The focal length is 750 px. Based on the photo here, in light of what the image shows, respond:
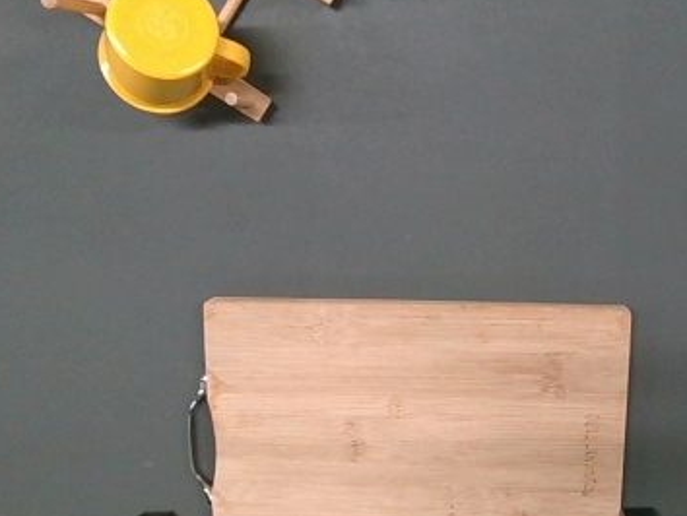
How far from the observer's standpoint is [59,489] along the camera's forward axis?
66.1cm

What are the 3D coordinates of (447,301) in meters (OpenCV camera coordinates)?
(0.081, 0.034, 0.575)

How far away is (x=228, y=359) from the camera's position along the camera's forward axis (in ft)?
1.997

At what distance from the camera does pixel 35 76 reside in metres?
0.615

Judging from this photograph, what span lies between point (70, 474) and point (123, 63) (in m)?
0.360

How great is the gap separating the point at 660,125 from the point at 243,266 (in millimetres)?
338

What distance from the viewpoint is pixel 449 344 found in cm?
57.5

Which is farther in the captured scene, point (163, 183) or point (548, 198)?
point (163, 183)

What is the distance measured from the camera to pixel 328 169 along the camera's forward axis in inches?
23.04

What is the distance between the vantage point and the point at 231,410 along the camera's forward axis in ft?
2.014

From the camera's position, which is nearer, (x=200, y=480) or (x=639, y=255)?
(x=639, y=255)

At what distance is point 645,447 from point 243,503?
12.93 inches

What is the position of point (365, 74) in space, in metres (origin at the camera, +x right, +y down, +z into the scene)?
(0.018, -0.137, 0.571)

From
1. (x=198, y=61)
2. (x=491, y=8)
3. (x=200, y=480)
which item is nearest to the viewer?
(x=198, y=61)

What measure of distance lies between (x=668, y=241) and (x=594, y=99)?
0.122 meters

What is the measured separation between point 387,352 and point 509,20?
267 millimetres

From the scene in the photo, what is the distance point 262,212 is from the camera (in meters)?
0.599

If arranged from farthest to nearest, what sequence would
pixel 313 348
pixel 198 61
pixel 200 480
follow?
pixel 200 480, pixel 313 348, pixel 198 61

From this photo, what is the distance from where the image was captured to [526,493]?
1.906ft

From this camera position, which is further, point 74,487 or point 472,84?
point 74,487

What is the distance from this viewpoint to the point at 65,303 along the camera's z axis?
0.637 metres

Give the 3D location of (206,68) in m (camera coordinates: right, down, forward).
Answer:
(-0.085, -0.120, 0.498)

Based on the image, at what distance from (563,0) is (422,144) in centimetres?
14.8
